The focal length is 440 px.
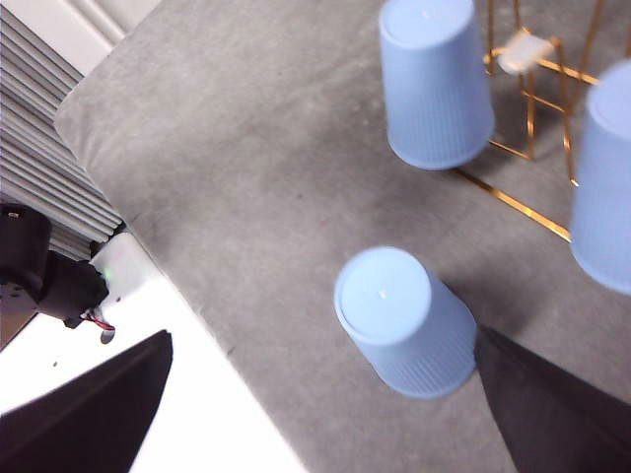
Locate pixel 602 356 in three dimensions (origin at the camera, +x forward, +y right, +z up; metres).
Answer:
(0.288, 0.180, -0.078)

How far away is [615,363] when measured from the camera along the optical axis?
283 mm

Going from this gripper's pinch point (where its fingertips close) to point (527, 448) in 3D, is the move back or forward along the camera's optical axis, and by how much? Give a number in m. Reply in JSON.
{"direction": "back", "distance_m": 0.026}

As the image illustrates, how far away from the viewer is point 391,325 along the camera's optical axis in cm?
24.1

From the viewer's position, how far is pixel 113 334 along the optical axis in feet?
1.51

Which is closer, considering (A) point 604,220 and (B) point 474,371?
(A) point 604,220

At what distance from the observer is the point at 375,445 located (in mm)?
318

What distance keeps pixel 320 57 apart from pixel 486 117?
0.853 feet

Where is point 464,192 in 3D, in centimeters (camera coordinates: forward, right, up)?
(37.4, 11.9, 3.6)

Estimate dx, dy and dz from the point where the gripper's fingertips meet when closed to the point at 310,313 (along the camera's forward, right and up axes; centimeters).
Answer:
(25.9, -1.2, -3.8)

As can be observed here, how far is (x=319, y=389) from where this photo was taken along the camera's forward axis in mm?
351

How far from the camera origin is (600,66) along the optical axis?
0.37 meters

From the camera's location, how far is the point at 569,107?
14.54 inches

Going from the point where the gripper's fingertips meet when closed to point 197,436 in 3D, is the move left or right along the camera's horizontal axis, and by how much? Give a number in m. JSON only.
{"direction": "left", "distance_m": 0.106}

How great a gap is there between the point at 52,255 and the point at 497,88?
45.5cm

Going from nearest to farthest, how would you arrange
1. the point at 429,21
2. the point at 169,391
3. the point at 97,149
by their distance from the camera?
the point at 429,21 < the point at 169,391 < the point at 97,149

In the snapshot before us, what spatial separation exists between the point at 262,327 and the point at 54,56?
3.870 ft

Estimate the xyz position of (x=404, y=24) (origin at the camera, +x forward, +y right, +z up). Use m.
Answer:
(0.274, 0.050, 0.130)

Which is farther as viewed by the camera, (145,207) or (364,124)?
(145,207)

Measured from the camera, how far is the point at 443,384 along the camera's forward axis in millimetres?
299

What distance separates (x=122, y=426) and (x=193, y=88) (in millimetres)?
559

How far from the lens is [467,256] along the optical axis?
1.148 ft

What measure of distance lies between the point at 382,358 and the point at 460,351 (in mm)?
63

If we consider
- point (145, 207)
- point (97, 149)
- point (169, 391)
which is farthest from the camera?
point (97, 149)

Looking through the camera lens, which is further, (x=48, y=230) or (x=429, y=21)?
(x=48, y=230)

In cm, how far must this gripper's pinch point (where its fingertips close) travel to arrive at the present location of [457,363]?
19.8

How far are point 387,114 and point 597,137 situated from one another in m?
0.15
